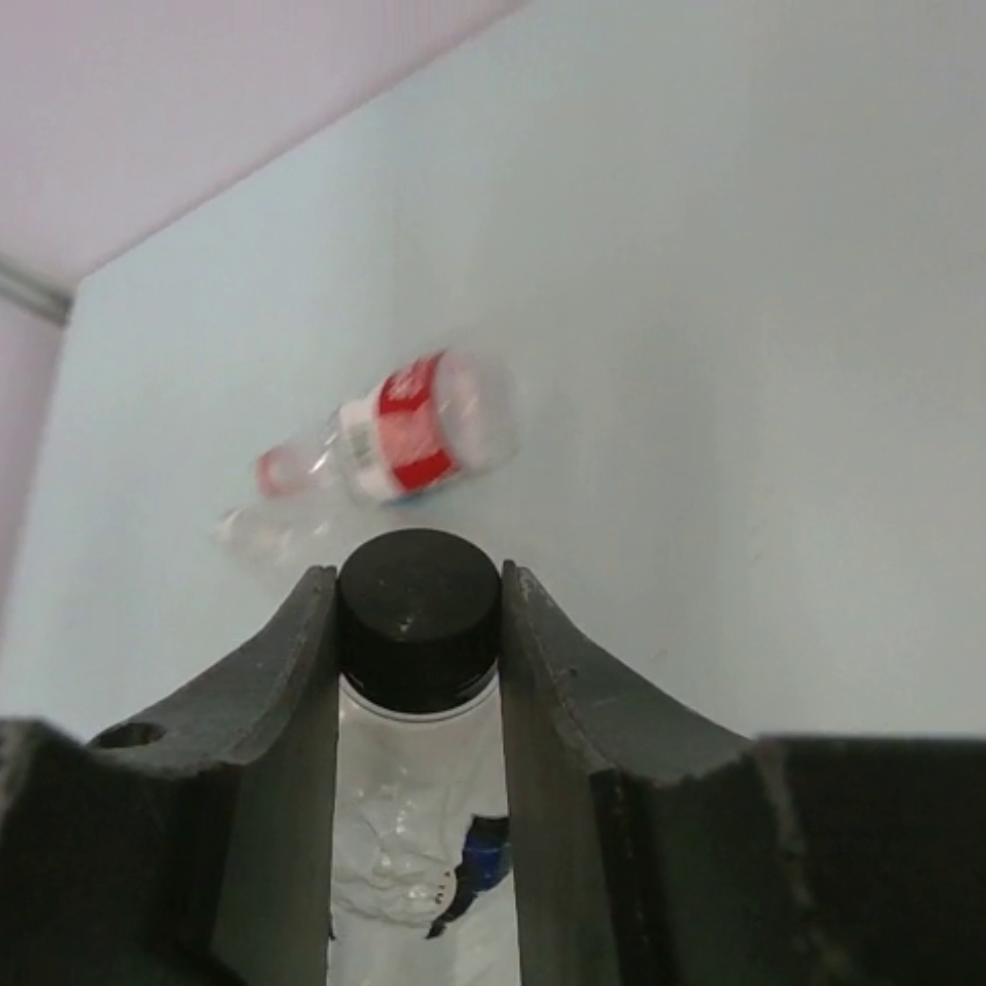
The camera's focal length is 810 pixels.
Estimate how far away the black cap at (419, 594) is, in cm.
13.6
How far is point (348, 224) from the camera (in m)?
0.584
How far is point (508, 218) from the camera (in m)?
0.487
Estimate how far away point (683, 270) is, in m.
0.401
